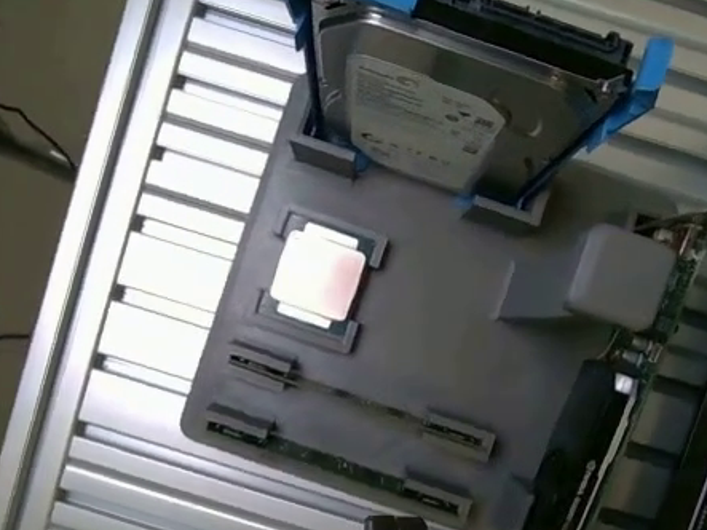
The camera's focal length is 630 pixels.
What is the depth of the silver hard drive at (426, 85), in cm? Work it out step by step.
Physical size: about 9.8 cm
Edge pixels: (316, 57), (590, 127)
Apparent size = sqrt((590 - 316)^2 + (127 - 57)^2) = 283 px
Distance = focal length * physical size / apparent size = 630 * 9.8 / 283 = 21.8 cm
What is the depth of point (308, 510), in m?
0.351
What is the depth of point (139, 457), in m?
0.353
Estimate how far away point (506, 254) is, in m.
0.334
